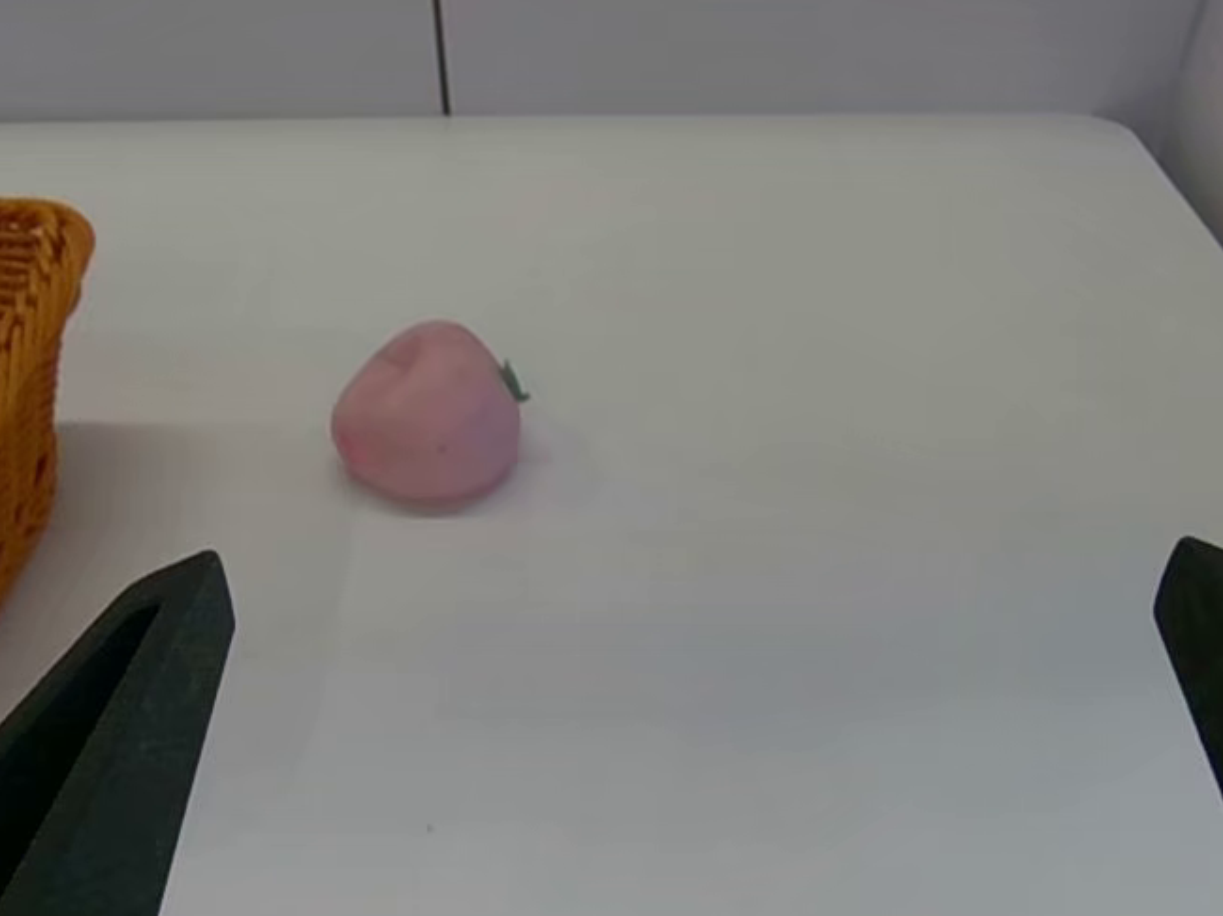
[INFO] required jaw opening for the pale-pink peach located at (426, 412) (millimeters): 63
[INFO] depth to the pale-pink peach located at (426, 412) (millimeters): 406
